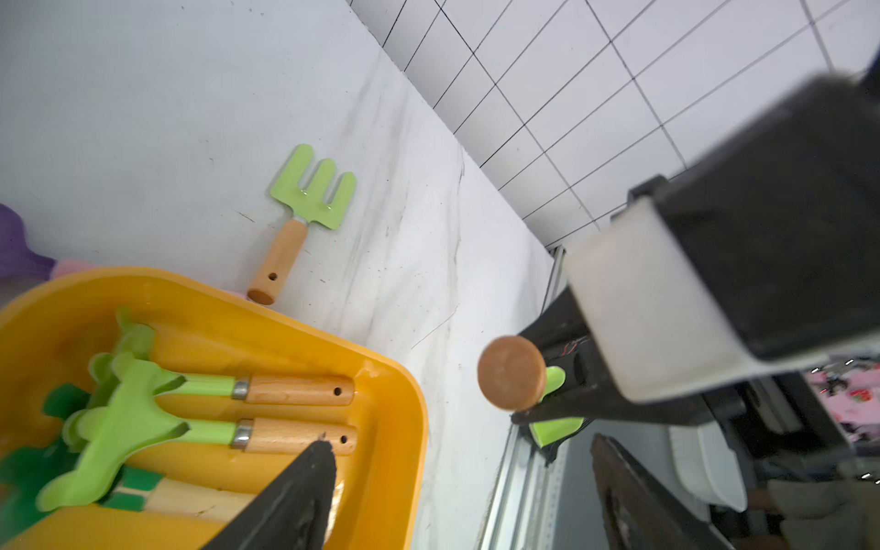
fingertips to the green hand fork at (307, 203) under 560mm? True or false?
true
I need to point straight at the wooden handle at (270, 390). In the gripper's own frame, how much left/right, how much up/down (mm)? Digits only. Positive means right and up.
(-138, -89)
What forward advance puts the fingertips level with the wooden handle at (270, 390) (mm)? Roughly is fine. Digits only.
108
